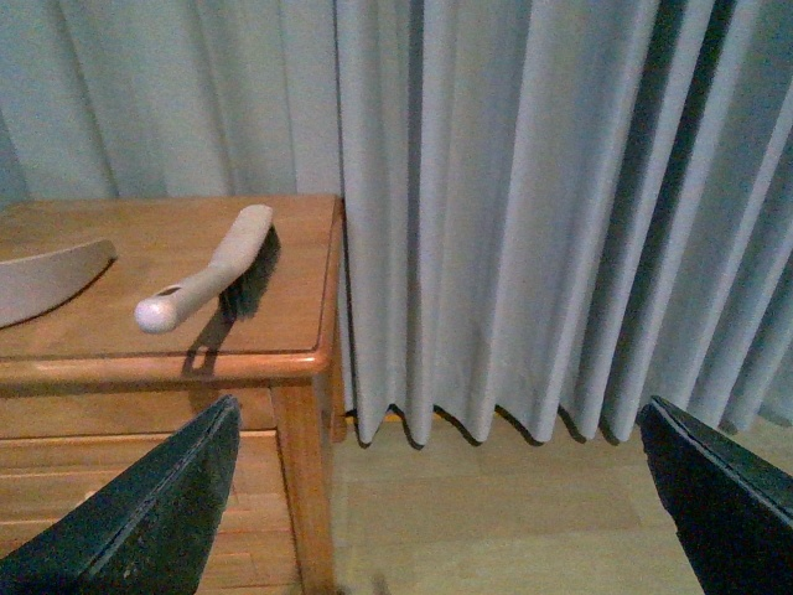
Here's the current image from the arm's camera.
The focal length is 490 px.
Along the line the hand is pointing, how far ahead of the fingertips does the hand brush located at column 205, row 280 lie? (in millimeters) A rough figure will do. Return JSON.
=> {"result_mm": 233}
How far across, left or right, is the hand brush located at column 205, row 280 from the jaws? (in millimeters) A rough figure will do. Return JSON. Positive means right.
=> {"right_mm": -144}
